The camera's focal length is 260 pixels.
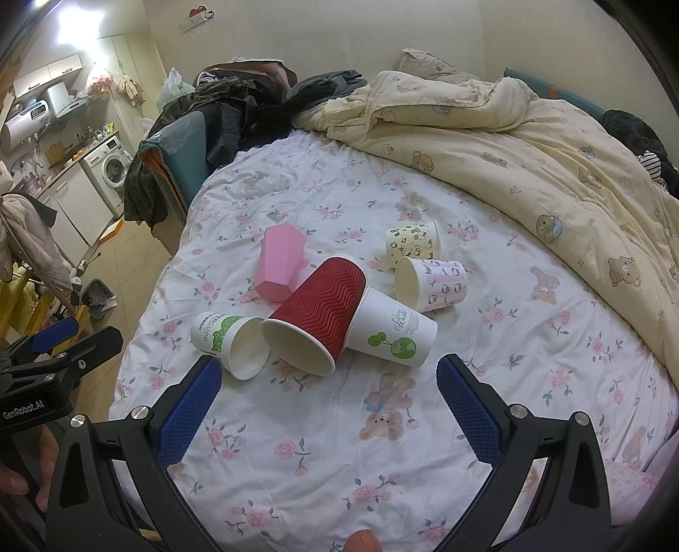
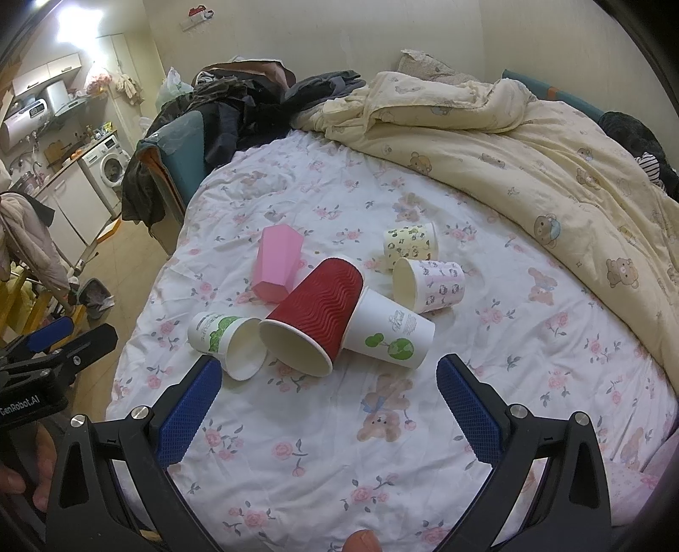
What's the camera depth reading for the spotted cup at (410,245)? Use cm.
31.8cm.
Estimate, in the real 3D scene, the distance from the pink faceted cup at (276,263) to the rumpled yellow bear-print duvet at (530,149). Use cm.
61.8cm.
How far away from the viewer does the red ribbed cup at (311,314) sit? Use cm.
24.5cm.
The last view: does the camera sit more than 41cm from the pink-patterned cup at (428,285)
No.
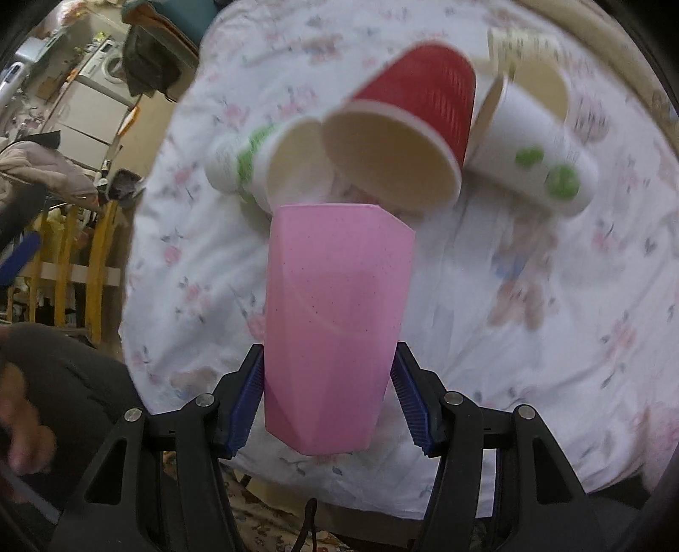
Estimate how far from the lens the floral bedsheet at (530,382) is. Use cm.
11.7cm.
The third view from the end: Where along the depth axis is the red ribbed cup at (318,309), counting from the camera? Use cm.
25.1cm.
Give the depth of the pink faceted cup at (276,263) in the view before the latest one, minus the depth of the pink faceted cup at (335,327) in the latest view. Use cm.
24.1cm.
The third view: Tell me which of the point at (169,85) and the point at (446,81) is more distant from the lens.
The point at (169,85).
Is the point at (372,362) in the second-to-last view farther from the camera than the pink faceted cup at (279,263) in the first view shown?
No.
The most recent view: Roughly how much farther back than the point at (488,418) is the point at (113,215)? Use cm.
96.1cm.
